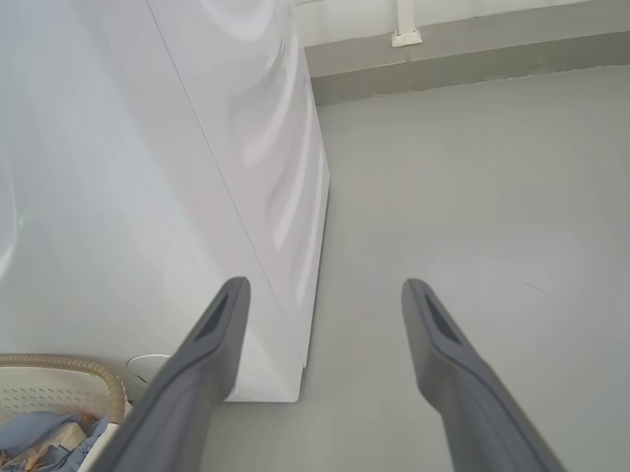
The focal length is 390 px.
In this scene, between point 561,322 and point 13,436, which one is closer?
point 13,436

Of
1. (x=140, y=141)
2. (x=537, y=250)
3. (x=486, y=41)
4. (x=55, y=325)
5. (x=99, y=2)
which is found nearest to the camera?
(x=99, y=2)

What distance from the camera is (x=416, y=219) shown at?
0.621 meters

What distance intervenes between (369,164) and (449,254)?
0.285 m

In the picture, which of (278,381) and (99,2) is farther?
(278,381)

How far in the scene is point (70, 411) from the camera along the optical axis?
42.2 cm

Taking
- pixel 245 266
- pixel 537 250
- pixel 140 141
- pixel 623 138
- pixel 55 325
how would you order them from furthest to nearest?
pixel 623 138 → pixel 537 250 → pixel 55 325 → pixel 245 266 → pixel 140 141

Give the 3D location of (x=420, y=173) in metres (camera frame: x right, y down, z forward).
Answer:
(0.192, -0.113, 0.712)

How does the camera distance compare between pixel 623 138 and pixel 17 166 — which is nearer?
pixel 17 166

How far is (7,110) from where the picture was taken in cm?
19.5

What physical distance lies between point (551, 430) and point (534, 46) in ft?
2.734

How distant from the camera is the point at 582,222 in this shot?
1.784 ft

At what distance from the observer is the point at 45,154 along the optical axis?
212 mm

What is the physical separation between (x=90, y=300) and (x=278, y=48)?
0.337m

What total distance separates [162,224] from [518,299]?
1.405 ft

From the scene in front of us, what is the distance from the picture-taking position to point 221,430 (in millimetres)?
426

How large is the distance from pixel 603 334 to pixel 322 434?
1.085ft

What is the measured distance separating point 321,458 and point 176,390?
373 mm

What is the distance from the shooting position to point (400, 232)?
60.9 centimetres

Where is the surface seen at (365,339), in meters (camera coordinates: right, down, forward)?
(0.063, 0.131, 0.477)

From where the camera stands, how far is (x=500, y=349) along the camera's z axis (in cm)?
43.1

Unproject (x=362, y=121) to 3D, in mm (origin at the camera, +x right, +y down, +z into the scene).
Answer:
(108, -262, 904)

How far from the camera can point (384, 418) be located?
40.1cm
